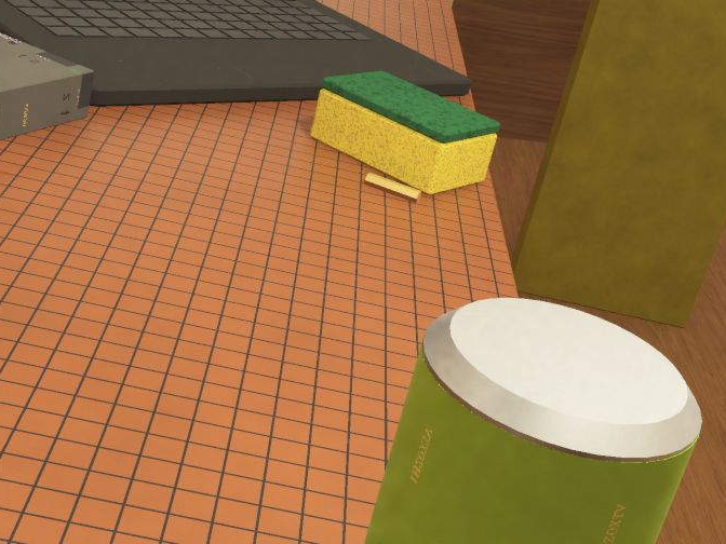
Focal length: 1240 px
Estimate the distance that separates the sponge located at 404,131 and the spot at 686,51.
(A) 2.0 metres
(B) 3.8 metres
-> A
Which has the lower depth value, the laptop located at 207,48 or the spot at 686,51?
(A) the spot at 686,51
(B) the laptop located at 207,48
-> B
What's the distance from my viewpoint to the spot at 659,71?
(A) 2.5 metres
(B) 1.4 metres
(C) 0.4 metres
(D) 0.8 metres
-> A
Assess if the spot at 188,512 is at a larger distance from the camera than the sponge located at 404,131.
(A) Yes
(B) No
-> B
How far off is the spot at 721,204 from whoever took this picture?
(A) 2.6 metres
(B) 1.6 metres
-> A
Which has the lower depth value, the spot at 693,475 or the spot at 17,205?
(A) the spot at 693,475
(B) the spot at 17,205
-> B
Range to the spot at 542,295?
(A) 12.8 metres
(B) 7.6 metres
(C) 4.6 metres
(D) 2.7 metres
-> D
